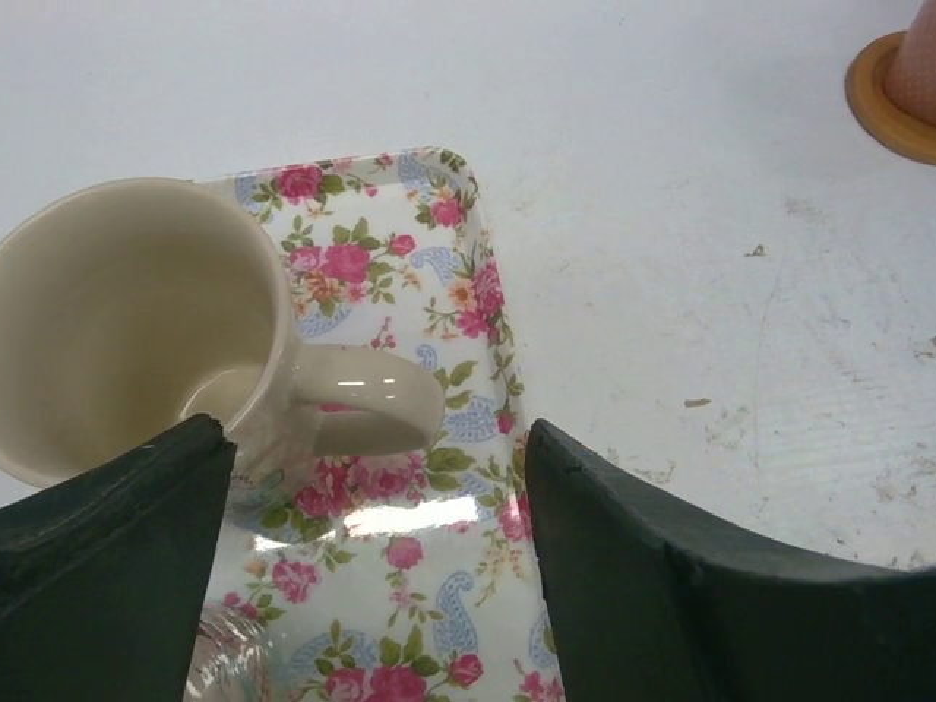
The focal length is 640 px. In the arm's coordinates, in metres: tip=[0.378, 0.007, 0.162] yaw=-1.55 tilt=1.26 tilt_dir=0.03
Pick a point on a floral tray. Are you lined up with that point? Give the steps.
Floral tray: pixel (398, 607)
Going straight down, the gripper lands at: (391, 514)
Offset right in the image ~ 0.004 m
Offset up in the image ~ -0.039 m
Image right, in the arm's axes = (cos(yaw), sin(yaw)) = (cos(-1.55), sin(-1.55)) = (0.021, -1.000)
Image up, in the arm's axes = (-sin(yaw), cos(yaw)) = (1.000, 0.021)
Move = offset right * image right + offset up * image up = 0.004 * (0.021, -1.000) + (-0.039) * (1.000, 0.021) = (-0.039, -0.005) m
Target = tip + move = (0.378, 0.007) + (-0.039, -0.005) = (0.339, 0.002) m
Length of the move = sqrt((-0.039)**2 + (-0.005)**2) = 0.039 m
Lined up (within 0.02 m)? 0.039 >= 0.02, so no
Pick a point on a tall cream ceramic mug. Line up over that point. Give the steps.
Tall cream ceramic mug: pixel (126, 329)
Going straight down, the gripper lands at: (391, 514)
Offset right in the image ~ -0.095 m
Offset up in the image ~ 0.055 m
Image right, in the arm's axes = (cos(yaw), sin(yaw)) = (cos(-1.55), sin(-1.55)) = (0.021, -1.000)
Image up, in the arm's axes = (-sin(yaw), cos(yaw)) = (1.000, 0.021)
Move = offset right * image right + offset up * image up = -0.095 * (0.021, -1.000) + 0.055 * (1.000, 0.021) = (0.053, 0.096) m
Target = tip + move = (0.378, 0.007) + (0.053, 0.096) = (0.431, 0.103) m
Length of the move = sqrt(0.053**2 + 0.096**2) = 0.110 m
Lined up already (within 0.02 m)? 0.110 >= 0.02, so no
